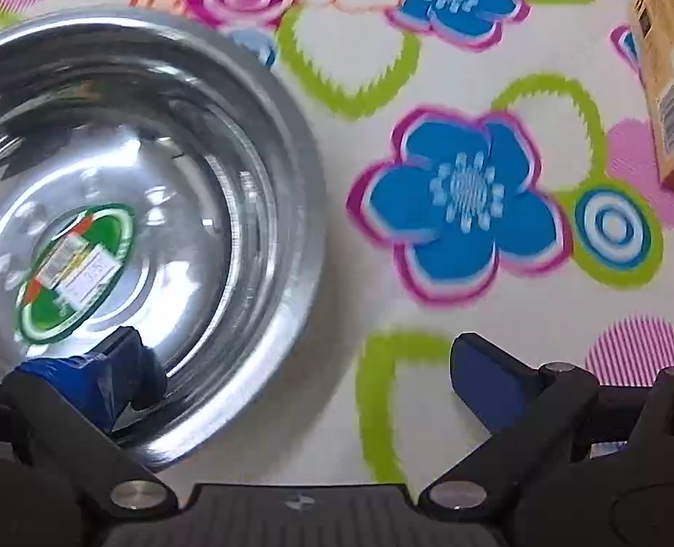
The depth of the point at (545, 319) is 17.7 cm.
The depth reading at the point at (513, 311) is 17.7 cm.
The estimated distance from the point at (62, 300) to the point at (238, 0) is 15.0 cm.
